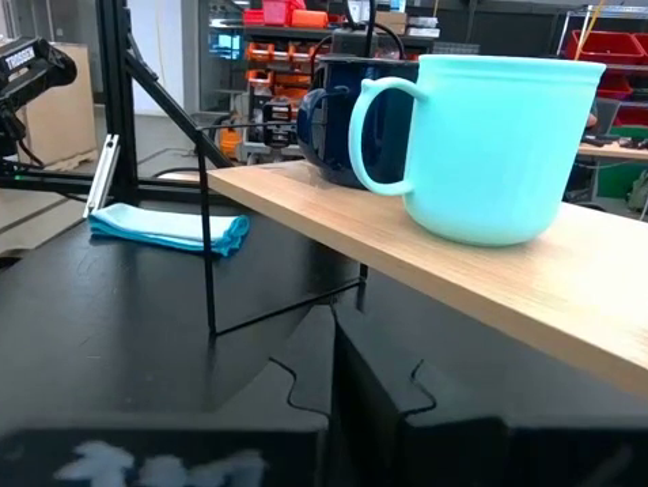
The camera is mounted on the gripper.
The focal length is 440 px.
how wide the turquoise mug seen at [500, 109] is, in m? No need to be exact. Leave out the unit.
0.11

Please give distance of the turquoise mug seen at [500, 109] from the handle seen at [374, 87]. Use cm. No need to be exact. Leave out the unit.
6

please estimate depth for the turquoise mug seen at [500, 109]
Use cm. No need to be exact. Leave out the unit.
19

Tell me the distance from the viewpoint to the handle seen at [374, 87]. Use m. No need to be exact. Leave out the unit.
0.21

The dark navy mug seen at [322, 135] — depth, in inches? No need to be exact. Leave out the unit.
12

